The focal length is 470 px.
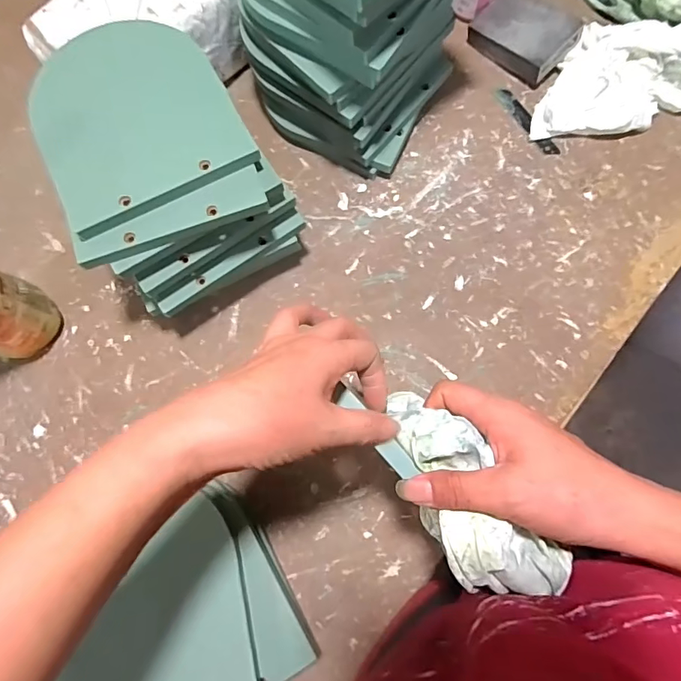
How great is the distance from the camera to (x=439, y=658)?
9.04 inches

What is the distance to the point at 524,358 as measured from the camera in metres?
0.437

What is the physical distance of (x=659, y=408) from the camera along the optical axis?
1254mm

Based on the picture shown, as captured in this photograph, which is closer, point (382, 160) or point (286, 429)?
point (286, 429)

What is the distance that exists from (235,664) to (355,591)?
109 millimetres

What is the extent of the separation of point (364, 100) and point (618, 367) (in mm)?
1168

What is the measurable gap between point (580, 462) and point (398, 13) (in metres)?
0.354

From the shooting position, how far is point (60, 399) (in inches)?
17.39

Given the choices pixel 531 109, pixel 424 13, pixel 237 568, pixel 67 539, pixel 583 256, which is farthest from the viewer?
pixel 531 109

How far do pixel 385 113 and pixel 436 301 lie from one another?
189mm

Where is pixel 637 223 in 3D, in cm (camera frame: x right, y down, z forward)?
(30.3, -11.9, 47.4)

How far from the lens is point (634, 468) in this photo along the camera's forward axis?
1216 mm

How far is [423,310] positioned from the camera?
454 mm

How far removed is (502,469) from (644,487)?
7.0 centimetres

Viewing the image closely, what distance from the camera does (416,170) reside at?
1.641 ft

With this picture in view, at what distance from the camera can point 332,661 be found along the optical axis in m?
0.376

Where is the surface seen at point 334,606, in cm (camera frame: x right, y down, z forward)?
(-0.5, 22.1, 38.8)

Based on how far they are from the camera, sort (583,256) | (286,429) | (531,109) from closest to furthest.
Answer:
(286,429) < (583,256) < (531,109)

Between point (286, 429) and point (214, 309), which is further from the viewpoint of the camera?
point (214, 309)

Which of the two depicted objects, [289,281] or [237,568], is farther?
[289,281]

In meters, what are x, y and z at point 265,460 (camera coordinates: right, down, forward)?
(-0.035, 0.056, 0.217)

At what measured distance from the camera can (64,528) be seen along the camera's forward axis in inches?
6.86

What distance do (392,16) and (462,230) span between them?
0.655ft
